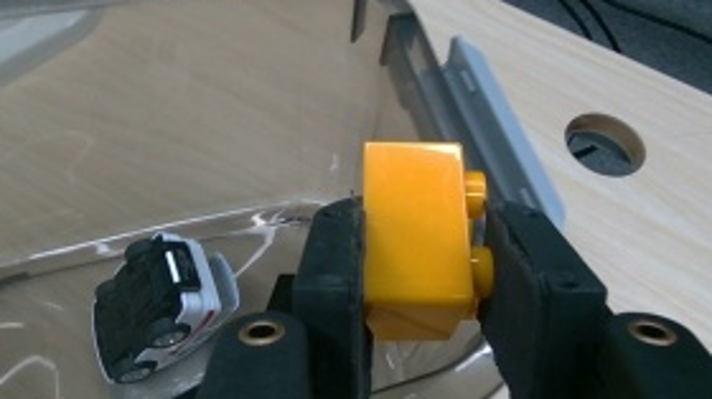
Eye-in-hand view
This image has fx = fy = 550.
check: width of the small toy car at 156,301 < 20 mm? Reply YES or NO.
NO
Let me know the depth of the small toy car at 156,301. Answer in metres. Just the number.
0.211
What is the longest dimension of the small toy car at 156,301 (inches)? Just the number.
2.5
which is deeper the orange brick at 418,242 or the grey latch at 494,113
grey latch
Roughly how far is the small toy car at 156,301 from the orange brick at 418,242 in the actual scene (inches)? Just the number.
5.9
